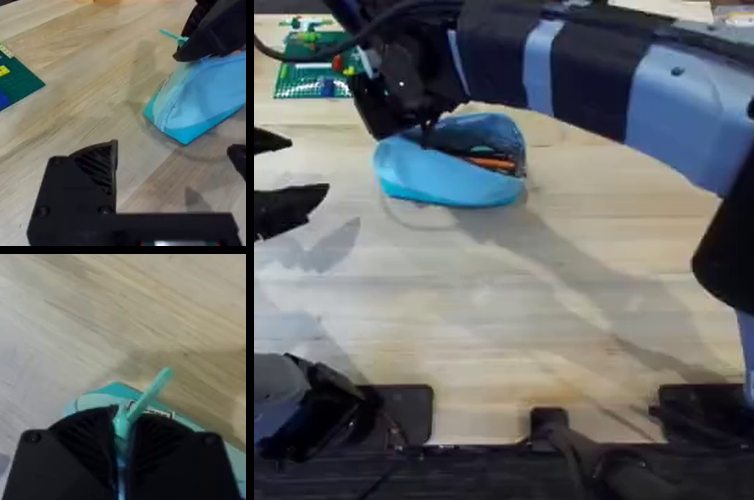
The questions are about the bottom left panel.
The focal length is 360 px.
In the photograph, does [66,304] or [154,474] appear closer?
[154,474]

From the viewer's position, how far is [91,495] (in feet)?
0.364

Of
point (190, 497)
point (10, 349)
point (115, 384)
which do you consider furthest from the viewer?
point (10, 349)

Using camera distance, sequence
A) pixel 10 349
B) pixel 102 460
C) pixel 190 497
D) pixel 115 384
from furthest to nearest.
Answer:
pixel 10 349 → pixel 115 384 → pixel 102 460 → pixel 190 497

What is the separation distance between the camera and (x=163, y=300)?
300mm

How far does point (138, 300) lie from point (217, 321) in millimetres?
68

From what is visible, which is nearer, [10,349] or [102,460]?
[102,460]

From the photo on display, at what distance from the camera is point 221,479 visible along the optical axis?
0.385 ft

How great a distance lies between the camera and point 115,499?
0.110 meters

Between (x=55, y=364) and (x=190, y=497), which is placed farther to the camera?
(x=55, y=364)

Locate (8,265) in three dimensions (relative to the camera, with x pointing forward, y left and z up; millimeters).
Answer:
(318, 102, 99)

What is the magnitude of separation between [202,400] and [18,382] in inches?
6.22

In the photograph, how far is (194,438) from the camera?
14.0cm

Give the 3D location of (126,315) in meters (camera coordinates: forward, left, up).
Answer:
(0.303, -0.003, 0.052)

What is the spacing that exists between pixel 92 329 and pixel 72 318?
20 mm

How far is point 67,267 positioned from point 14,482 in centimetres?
23.4

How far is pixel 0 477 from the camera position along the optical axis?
0.311 meters

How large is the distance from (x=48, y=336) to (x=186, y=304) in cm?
12.1

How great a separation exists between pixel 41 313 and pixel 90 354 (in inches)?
2.24

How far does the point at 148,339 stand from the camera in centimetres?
30.0

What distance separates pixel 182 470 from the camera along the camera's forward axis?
0.400 ft

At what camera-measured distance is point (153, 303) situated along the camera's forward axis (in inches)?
11.83

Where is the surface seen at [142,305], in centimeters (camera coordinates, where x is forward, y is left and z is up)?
(30.2, -1.7, 6.0)
